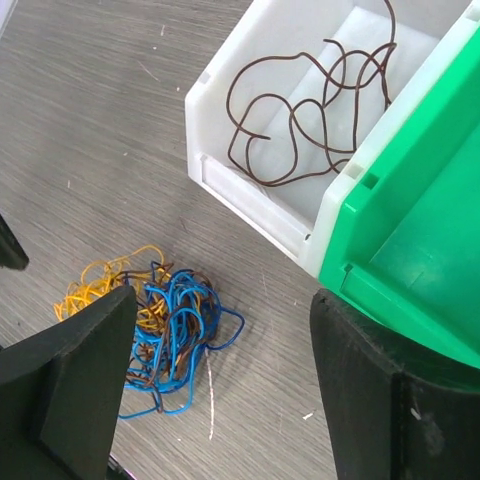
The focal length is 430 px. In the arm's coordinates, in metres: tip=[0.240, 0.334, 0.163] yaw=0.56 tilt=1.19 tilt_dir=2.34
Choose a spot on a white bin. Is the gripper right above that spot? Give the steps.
White bin: pixel (250, 200)
Where the gripper would land: (328, 327)
Offset right in the image ≈ -0.033 m
Offset up in the image ≈ 0.077 m
Image right, in the arm's axes = (cos(yaw), sin(yaw)) = (cos(0.56), sin(0.56)) = (0.847, 0.531)
Image up, in the arm's axes = (-sin(yaw), cos(yaw)) = (-0.531, 0.847)
Move = offset right × image right + offset up × image up = -0.033 × (0.847, 0.531) + 0.077 × (-0.531, 0.847) = (-0.069, 0.048) m
Target = tip + move = (0.240, 0.334) + (-0.069, 0.048) = (0.171, 0.382) m
Length of the move = √((-0.069)² + 0.048²) = 0.084 m
Lined up (within 0.02 m)? 0.084 ≥ 0.02, so no
